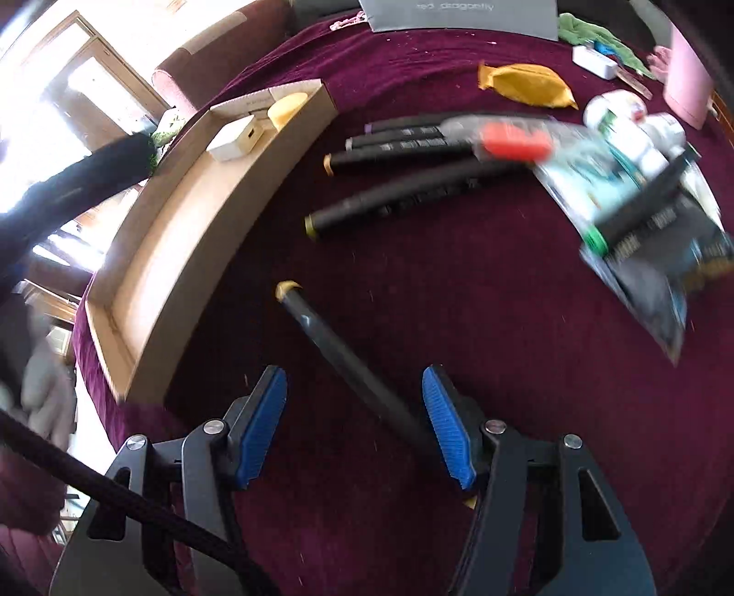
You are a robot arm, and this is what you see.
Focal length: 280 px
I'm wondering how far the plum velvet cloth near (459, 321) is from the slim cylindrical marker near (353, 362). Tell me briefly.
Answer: Best guess: 5.1 cm.
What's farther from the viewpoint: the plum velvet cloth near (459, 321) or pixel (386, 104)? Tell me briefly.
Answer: pixel (386, 104)
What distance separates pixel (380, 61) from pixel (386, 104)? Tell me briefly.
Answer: approx 11.6 cm
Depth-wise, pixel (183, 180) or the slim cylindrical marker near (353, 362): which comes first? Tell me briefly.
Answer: The slim cylindrical marker near (353, 362), I think.
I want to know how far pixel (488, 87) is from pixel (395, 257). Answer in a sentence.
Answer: It's about 16.0 cm.
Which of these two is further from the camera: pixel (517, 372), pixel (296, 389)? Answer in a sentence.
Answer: Pixel (296, 389) is more distant.
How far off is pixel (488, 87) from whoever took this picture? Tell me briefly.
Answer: About 14.9 cm from the camera.
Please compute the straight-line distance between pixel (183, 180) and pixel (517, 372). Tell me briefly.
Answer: roughly 37.5 cm
